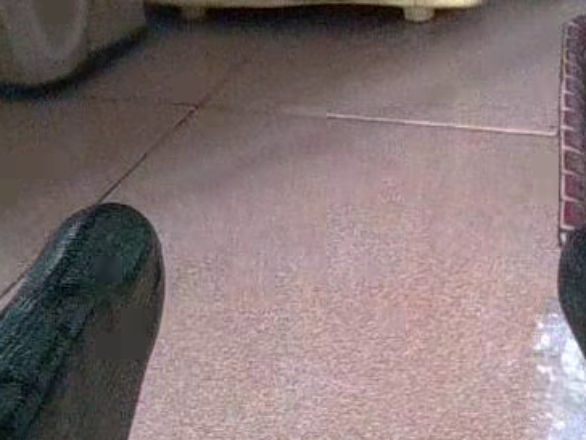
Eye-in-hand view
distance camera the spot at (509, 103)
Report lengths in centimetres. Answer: about 32.5 centimetres
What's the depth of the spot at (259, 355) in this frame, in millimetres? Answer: about 204 millimetres
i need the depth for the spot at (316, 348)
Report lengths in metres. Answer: about 0.204 metres
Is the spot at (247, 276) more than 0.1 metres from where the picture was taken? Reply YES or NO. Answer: YES
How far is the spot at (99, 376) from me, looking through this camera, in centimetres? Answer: about 7.5 centimetres
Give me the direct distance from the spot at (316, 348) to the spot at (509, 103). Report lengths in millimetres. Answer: about 186 millimetres
